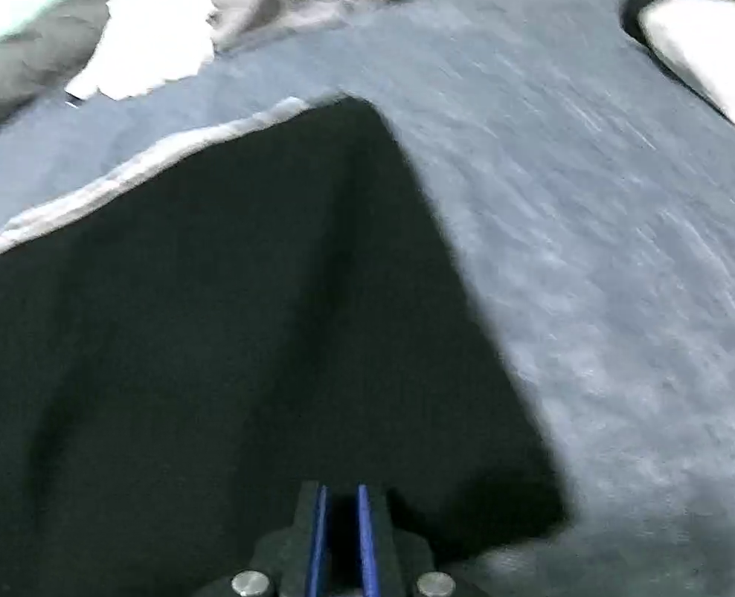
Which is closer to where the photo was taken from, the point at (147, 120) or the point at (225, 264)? The point at (225, 264).
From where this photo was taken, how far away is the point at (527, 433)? Approx. 141 millimeters.
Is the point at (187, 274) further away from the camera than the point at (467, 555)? Yes.
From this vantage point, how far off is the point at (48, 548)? Approx. 139 millimeters.
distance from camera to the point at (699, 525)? Approx. 112 millimeters.
